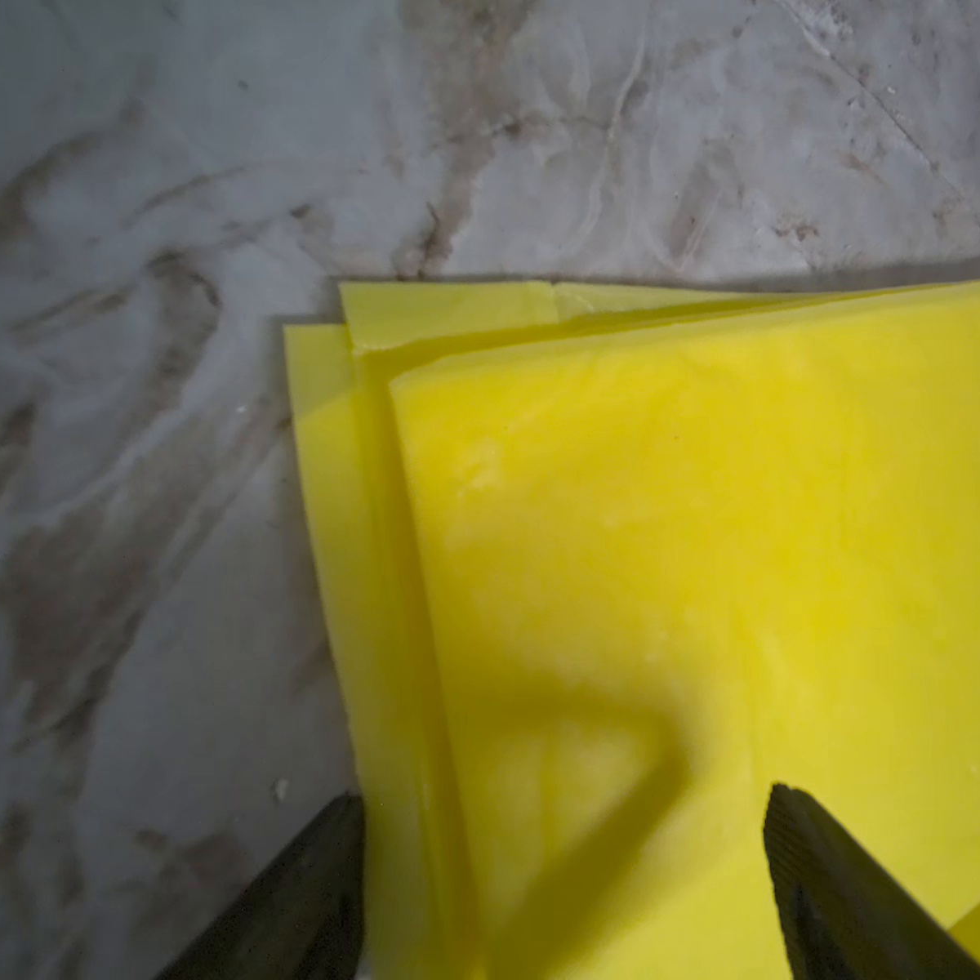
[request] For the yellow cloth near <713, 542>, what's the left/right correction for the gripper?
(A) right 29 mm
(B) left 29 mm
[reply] (A)
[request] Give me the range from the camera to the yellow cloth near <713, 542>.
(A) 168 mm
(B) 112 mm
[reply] (B)
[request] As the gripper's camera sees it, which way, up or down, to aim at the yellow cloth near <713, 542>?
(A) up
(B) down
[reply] (A)
